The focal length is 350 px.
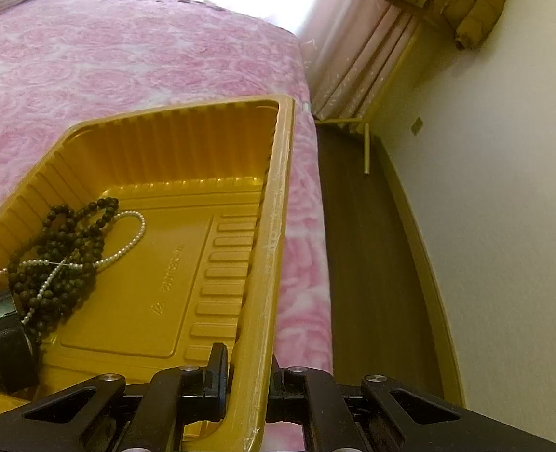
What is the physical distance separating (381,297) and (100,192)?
3.970 ft

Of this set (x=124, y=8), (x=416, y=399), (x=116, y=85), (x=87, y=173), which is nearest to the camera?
(x=416, y=399)

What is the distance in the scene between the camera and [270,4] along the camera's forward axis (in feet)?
5.444

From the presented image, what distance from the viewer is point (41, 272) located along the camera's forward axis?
211 mm

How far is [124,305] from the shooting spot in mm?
223

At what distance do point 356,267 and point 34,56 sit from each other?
4.150ft

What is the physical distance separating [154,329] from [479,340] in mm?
1206

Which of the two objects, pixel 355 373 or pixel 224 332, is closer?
pixel 224 332

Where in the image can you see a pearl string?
(127, 247)

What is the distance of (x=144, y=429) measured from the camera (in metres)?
0.057

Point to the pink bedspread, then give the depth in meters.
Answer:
(98, 54), 0.585 meters

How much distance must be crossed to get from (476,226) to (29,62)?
146.1cm

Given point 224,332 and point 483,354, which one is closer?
point 224,332

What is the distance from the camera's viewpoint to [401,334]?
1.251 m

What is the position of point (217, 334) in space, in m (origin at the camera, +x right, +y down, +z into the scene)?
(-0.035, 0.064, 0.205)

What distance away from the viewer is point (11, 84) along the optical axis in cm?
41.6

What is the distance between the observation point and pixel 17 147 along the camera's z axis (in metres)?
0.325

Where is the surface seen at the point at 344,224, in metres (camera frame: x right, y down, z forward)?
(0.291, -0.009, 1.559)

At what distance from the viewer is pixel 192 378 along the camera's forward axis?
8.9cm
